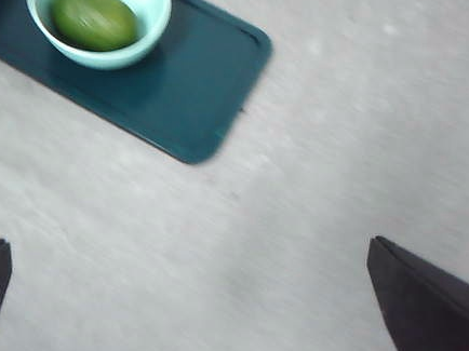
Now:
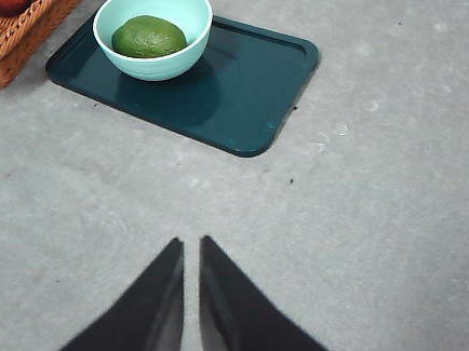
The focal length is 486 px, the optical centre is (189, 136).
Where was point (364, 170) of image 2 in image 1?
[302, 188]
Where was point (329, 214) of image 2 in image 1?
[265, 233]
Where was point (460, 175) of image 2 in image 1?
[383, 200]
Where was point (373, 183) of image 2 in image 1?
[308, 202]
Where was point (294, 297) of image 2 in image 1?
[228, 317]
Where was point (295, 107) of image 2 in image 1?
[243, 111]
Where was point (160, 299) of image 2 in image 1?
on the gripper
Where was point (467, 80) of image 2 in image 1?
[404, 96]
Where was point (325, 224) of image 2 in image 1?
[262, 244]
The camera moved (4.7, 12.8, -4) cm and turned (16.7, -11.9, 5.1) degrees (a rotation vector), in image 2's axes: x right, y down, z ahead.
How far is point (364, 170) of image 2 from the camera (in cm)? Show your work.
Same point in image 1: (302, 188)
Lens distortion: small
Corrected for the turn = (302, 188) rotated by (-16.7, 11.9, -5.1) degrees = (442, 334)
Shift in y = 334 - 170 = 164 px
Pixels from centre = 334 - 136 = 198 px
Depth = (focal length · move down - pixels from centre · move ahead) / shift = (486 · 12.8 - 198 · (-4)) / 164 = (6220.8 - (-792)) / 164 = 7012.8 / 164 = 42.8 cm
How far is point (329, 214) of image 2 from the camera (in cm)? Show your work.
Same point in image 1: (265, 233)
Lens distortion: small
Corrected for the turn = (265, 233) rotated by (-16.7, 11.9, -5.1) degrees = (407, 393)
Shift in y = 393 - 214 = 179 px
Pixels from centre = 393 - 136 = 257 px
Depth = (focal length · move down - pixels from centre · move ahead) / shift = (486 · 12.8 - 257 · (-4)) / 179 = (6220.8 - (-1028)) / 179 = 7248.8 / 179 = 40.5 cm
